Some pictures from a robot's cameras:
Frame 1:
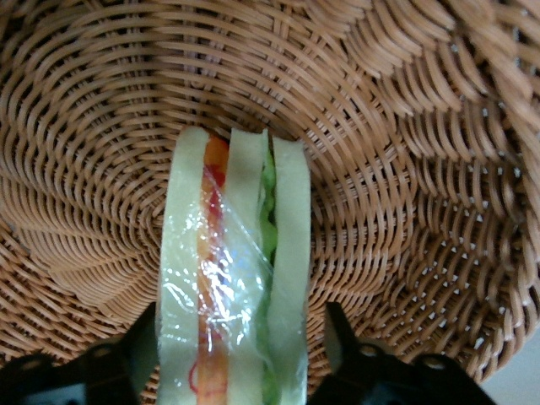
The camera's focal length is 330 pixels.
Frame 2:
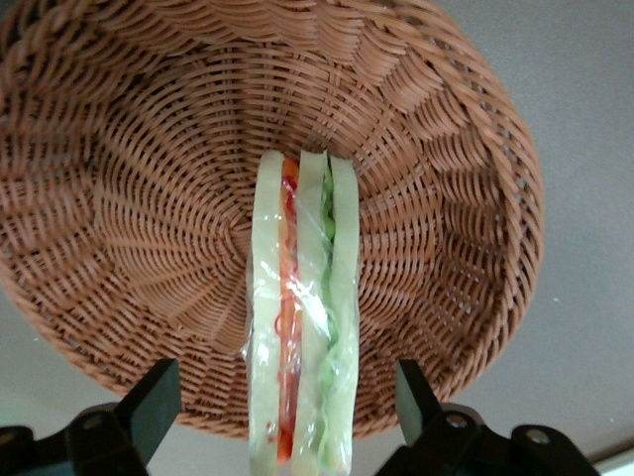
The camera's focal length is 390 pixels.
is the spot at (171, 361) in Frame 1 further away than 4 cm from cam Yes
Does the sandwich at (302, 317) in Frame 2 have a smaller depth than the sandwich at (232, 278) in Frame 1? No
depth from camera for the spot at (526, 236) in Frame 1 10.2 cm
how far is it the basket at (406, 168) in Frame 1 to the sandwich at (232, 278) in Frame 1 8.8 cm
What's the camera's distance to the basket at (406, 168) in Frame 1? 14.0 cm
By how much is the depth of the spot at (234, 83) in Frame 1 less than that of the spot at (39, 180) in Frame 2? 8.2 cm
